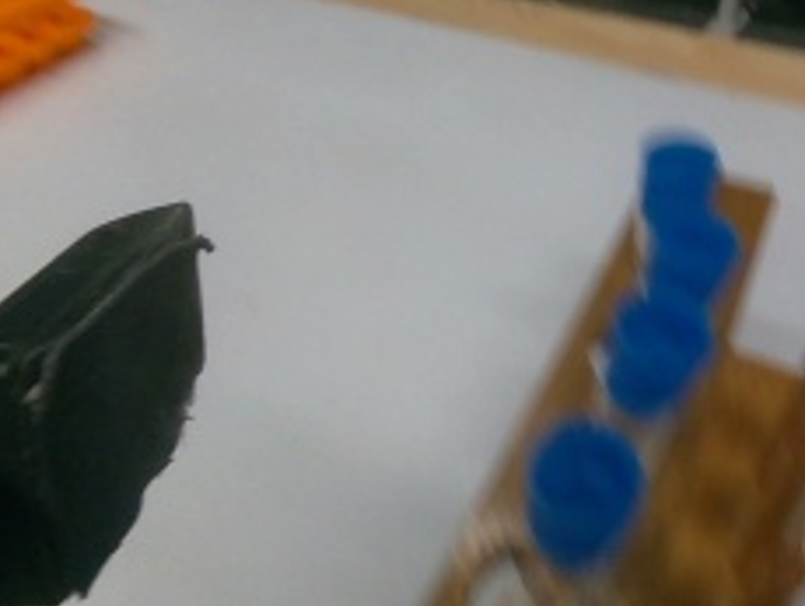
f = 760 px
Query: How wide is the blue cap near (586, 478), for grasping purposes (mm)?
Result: I'd estimate 15mm.
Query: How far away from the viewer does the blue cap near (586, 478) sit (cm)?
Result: Roughly 10.6cm.
